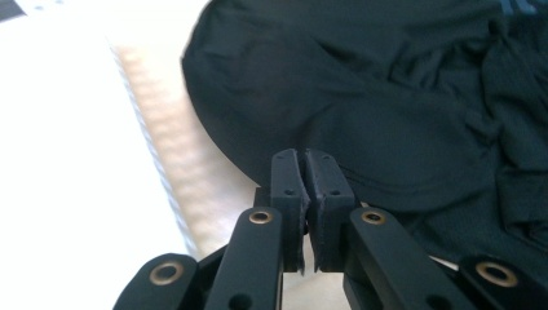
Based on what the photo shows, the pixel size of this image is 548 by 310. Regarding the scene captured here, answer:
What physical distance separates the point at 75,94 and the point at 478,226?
0.287m

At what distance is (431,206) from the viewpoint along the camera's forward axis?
18.1 centimetres

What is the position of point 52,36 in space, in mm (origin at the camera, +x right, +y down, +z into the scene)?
(-171, -91, 215)

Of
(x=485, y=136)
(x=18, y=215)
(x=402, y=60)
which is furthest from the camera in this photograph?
(x=402, y=60)

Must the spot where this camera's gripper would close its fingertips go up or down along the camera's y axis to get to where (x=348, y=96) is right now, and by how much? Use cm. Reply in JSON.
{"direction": "up", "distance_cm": 5.2}

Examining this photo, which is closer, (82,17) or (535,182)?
(535,182)

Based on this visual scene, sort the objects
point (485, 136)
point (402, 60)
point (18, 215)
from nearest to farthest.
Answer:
point (18, 215)
point (485, 136)
point (402, 60)

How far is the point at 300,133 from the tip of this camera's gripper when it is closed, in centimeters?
8.7

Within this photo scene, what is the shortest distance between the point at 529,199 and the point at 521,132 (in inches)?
2.01

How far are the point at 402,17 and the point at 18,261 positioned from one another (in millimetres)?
335

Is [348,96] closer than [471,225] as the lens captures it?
No

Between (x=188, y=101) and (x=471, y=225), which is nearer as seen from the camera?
(x=471, y=225)

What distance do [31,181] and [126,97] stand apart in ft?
0.260

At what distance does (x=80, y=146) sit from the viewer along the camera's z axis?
18.6 centimetres

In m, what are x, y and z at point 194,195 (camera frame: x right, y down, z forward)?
(-0.051, 0.026, 0.181)

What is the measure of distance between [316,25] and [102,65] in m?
0.175

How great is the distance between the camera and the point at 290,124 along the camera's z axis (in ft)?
0.655

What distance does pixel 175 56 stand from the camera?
228mm

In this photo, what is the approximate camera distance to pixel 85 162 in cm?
18.3

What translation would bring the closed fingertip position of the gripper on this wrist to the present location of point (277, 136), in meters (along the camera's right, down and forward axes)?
(-0.007, -0.021, 0.083)

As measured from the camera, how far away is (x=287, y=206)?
0.080 m

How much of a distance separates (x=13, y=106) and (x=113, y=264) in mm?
134

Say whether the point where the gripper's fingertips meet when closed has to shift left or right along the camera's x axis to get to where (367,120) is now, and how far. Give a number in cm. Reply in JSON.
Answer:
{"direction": "right", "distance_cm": 5.8}

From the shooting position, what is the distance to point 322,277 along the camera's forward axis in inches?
6.41

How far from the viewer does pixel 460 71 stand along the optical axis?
233 mm

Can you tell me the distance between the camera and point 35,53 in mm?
208

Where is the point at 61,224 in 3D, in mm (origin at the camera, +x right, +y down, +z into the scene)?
(-128, 41, 167)
